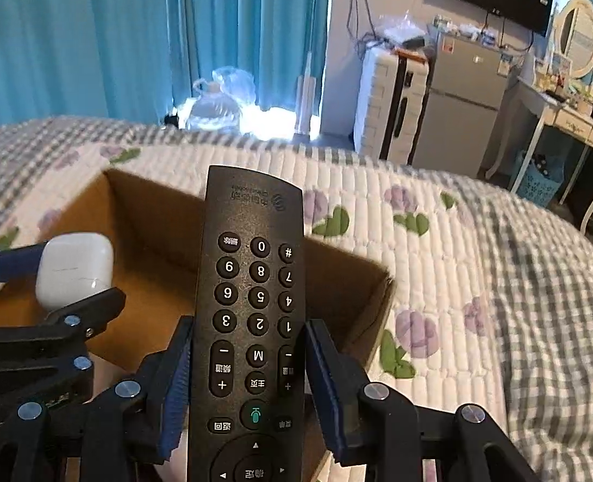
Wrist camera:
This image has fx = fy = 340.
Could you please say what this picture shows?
A black gripper is holding a remote control upside down above an open cardboard box on a bed.

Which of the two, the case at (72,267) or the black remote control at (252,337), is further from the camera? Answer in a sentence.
The case lies farther out.

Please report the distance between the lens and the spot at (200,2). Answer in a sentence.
The spot at (200,2) sits about 160 centimetres away.

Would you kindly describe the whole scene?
In the foreground, a black gripper holds a dark remote with its buttons facing the camera, over a cardboard box, while a white rounded object is visible at the left. The box rests on a bed with a floral and checked cover. Behind it are blue curtains, a white suitcase, a grey fridge and a white dressing table.

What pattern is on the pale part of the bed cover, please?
Purple flowers with green leaves

